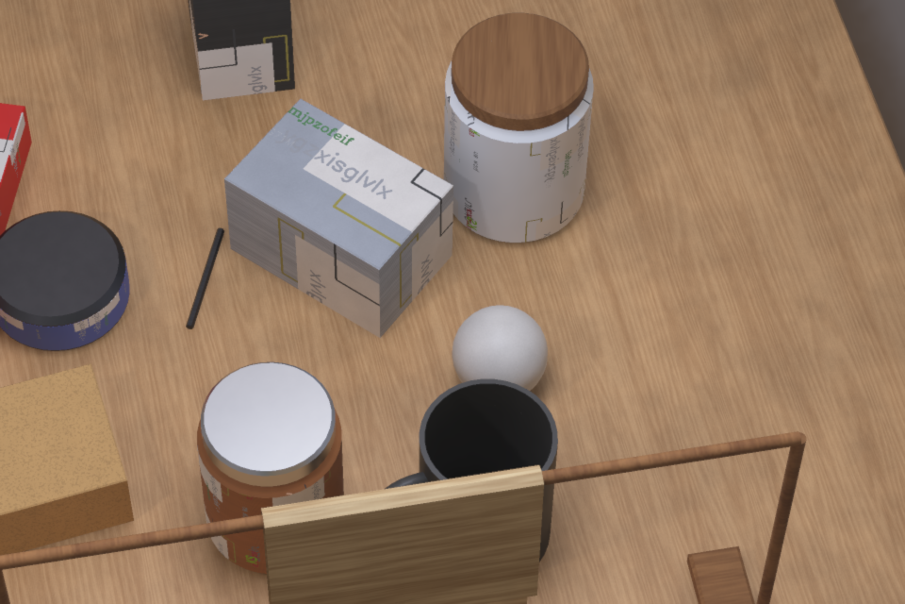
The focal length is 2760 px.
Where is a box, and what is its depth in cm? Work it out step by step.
Position in the image: (339, 217)
Edges: (244, 159), (436, 273)
Size in pixels = √((436 − 244)² + (273 − 159)²) = 223 px
Physical size ≈ 13.8 cm
Depth = focal length × physical size ÷ size in pixels = 2760 × 13.8 ÷ 223 = 170.8 cm
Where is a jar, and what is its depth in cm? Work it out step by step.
Position in the image: (518, 126)
Edges: (515, 242), (521, 13)
Size in pixels = √((521 − 515)² + (242 − 13)²) = 229 px
Physical size ≈ 14.4 cm
Depth = focal length × physical size ÷ size in pixels = 2760 × 14.4 ÷ 229 = 173.6 cm
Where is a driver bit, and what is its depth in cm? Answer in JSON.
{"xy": [205, 278], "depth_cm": 168.8}
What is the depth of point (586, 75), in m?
1.628
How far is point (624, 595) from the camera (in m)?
1.572
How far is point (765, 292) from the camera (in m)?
1.693
